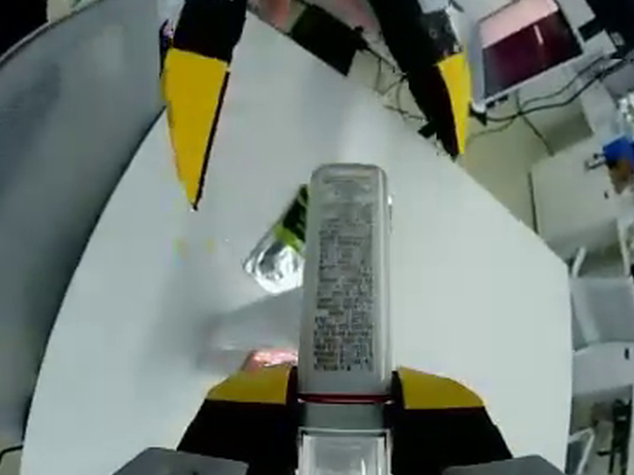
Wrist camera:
Report the depth value at the surface at (137,321). A rough figure will do.
14 inches
How much more remote from the camera is the surface at (508,110) than the surface at (276,326)? A rough figure will do.
112 inches
Does the surface at (82,13) lie beyond 20 inches of the camera?
no
Is the surface at (577,179) further away from the camera than the surface at (317,101)?
yes
does the surface at (390,186) exceed 50 inches in distance from the camera
no
